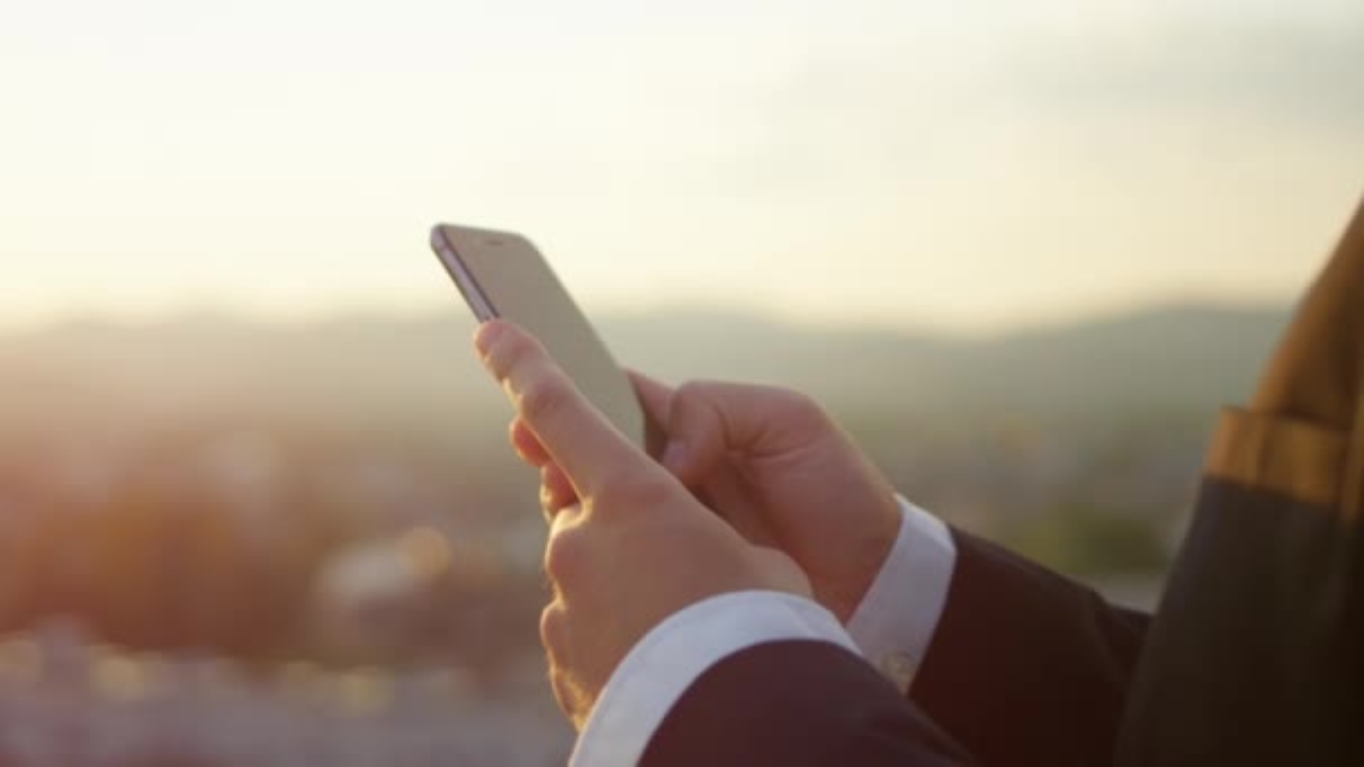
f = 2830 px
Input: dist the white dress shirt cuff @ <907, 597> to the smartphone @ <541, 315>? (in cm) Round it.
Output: Somewhere around 18 cm.
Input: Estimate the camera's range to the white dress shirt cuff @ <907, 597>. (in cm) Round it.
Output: I'd say 108 cm.
